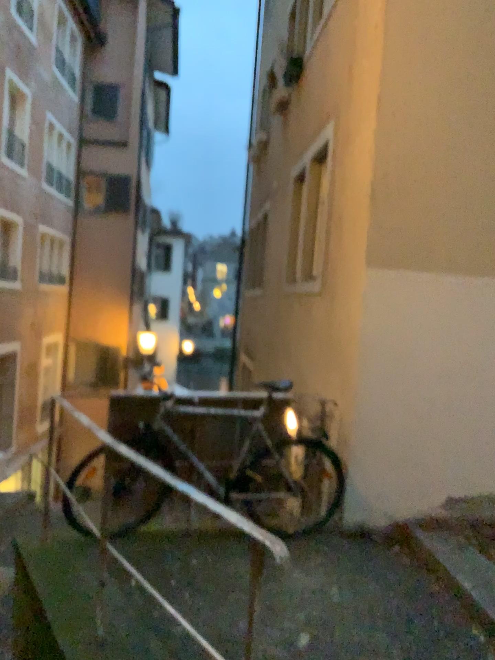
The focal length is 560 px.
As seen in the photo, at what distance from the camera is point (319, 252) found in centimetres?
486

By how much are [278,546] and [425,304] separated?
258 centimetres

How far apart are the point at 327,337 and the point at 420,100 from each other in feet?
6.19

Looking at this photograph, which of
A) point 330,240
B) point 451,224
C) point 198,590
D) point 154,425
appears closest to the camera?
point 198,590

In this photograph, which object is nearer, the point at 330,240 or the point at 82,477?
the point at 82,477

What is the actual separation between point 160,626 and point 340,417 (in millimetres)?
1911

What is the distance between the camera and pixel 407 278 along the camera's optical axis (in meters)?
3.81

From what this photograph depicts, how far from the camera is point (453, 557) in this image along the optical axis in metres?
3.37

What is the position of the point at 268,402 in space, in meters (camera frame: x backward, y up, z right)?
(-3.85, -0.55, 0.15)

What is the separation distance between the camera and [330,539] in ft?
12.1

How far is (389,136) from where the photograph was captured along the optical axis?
3.77 meters

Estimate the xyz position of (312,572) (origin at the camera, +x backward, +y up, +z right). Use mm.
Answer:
(-3227, -1449, 380)

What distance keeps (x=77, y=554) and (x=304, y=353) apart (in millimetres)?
2472

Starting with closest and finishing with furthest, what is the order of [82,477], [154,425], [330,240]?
[82,477]
[154,425]
[330,240]

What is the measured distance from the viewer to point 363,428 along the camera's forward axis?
12.5 ft

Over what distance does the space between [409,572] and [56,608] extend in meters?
1.99

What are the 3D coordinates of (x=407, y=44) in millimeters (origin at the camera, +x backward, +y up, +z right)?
(-3771, 1892, 1091)

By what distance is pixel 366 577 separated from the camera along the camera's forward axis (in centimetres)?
322

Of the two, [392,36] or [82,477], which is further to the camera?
[392,36]

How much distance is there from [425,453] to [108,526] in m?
2.17

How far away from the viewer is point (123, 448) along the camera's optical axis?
2.41 m

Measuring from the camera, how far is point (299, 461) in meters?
3.75
